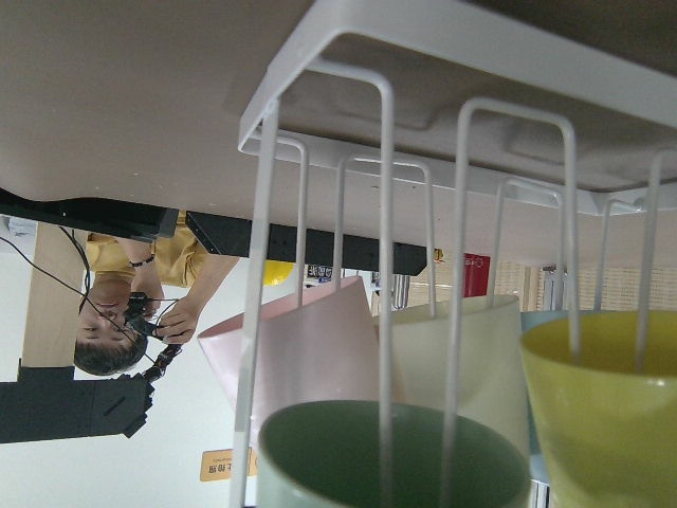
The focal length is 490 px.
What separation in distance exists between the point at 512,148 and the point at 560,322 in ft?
0.28

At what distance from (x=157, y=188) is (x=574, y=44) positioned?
0.37 meters

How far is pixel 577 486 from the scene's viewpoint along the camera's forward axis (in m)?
0.14

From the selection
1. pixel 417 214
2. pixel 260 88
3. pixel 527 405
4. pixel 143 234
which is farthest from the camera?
pixel 143 234

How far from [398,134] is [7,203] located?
17.73 inches

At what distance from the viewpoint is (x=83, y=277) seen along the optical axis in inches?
40.88

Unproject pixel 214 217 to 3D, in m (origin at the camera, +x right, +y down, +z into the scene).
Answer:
(-0.148, -0.047, 0.583)

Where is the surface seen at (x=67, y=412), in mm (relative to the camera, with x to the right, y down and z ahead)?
(-561, 320, 1013)

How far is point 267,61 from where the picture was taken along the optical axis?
0.16m

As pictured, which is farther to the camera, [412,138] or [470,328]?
[412,138]

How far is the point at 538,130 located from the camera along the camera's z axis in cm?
19.8

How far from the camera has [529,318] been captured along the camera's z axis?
0.799 feet

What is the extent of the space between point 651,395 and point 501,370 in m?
0.09

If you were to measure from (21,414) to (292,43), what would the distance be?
3.596 ft

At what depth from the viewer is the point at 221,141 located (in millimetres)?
257

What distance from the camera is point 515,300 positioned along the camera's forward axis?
0.23m

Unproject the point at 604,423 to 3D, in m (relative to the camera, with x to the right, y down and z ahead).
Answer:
(0.070, 0.044, 0.130)

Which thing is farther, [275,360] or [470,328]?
[470,328]

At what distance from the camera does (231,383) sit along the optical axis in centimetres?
19.2

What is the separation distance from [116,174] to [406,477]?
31.6cm

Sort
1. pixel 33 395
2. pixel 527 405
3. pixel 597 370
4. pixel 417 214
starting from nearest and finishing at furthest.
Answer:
pixel 597 370 < pixel 527 405 < pixel 417 214 < pixel 33 395

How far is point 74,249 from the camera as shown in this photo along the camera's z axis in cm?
102.2

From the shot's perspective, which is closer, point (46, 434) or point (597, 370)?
point (597, 370)
